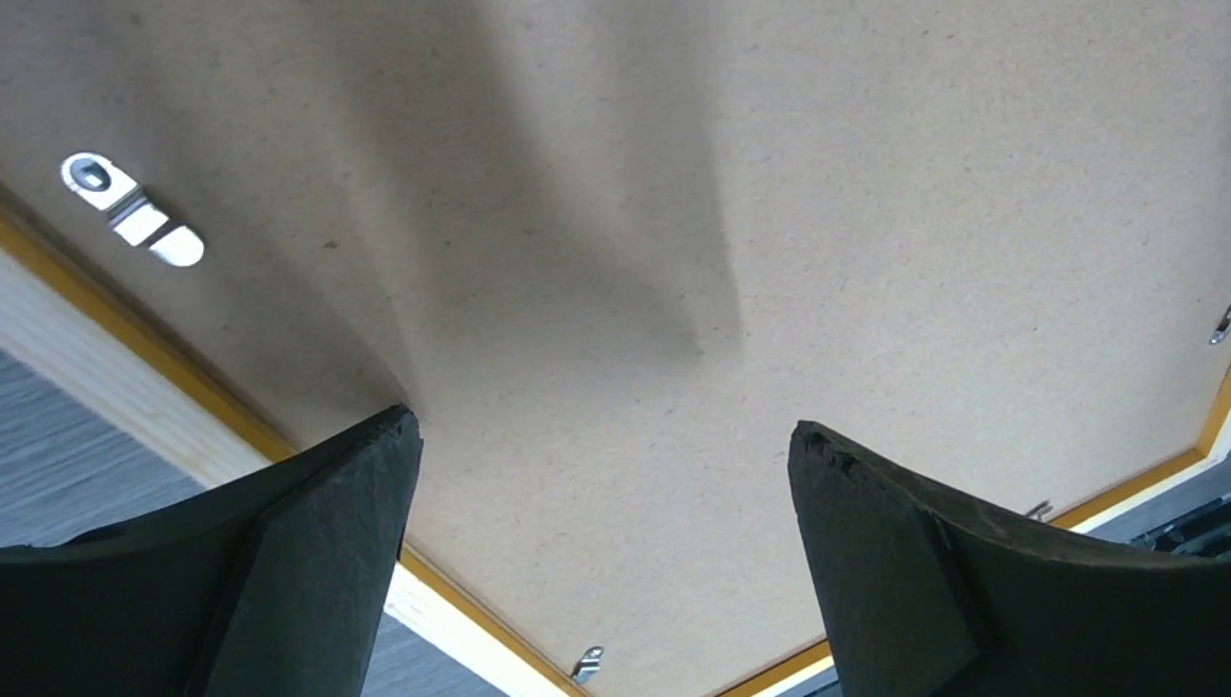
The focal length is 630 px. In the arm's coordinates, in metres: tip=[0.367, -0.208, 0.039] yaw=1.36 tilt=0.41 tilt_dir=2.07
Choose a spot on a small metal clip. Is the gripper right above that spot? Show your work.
Small metal clip: at (100, 182)
Going straight down, the gripper lands at: (584, 388)
Error right in the image ≈ -0.082 m
Error up in the image ≈ 0.064 m
Image right, in the arm's axes = (cos(yaw), sin(yaw)) = (cos(1.36), sin(1.36)) = (0.209, 0.978)
Image up, in the arm's axes = (-sin(yaw), cos(yaw)) = (-0.978, 0.209)
Move = error right * image right + error up * image up = -0.082 * (0.209, 0.978) + 0.064 * (-0.978, 0.209) = (-0.080, -0.067) m
Goal = tip + move = (0.367, -0.208) + (-0.080, -0.067) = (0.287, -0.275) m
Distance to move = sqrt((-0.080)^2 + (-0.067)^2) = 0.104 m
Lined up (within 0.02 m)? 0.104 >= 0.02, so no
